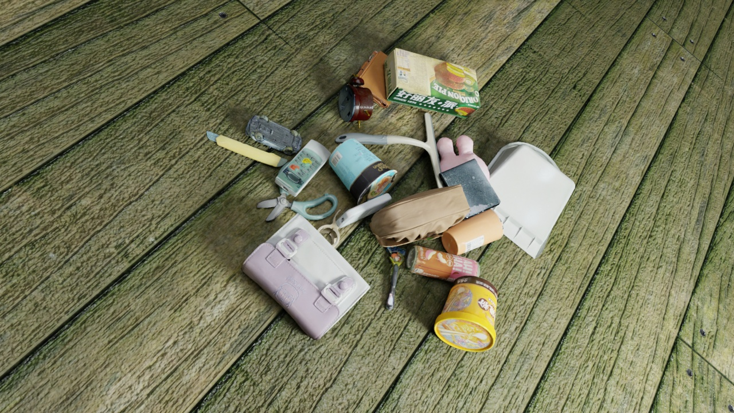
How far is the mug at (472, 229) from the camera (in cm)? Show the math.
Edge pixels: (443, 246), (501, 221)
True size parallel to the image plane ≈ 13.9 cm
Size in the image = √((501 − 443)² + (246 − 221)²) = 63 px
Focal length ≈ 530 px
Distance = focal length × true size ÷ size in the image = 530 × 13.9 ÷ 63 = 116.9 cm
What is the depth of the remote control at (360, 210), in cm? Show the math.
Edge pixels: (336, 223), (391, 197)
True size parallel to the image plane ≈ 12.5 cm
Size in the image = √((391 − 336)² + (223 − 197)²) = 61 px
Distance = focal length × true size ÷ size in the image = 530 × 12.5 ÷ 61 = 108.6 cm
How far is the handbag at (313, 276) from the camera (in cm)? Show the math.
Edge pixels: (266, 240), (342, 316)
True size parallel to the image plane ≈ 20.0 cm
Size in the image = √((342 − 266)² + (316 − 240)²) = 107 px
Distance = focal length × true size ÷ size in the image = 530 × 20.0 ÷ 107 = 99.1 cm
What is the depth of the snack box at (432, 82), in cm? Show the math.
Edge pixels: (383, 70), (479, 95)
True size parallel to the image plane ≈ 24.1 cm
Size in the image = √((479 − 383)² + (95 − 70)²) = 99 px
Distance = focal length × true size ÷ size in the image = 530 × 24.1 ÷ 99 = 129.0 cm
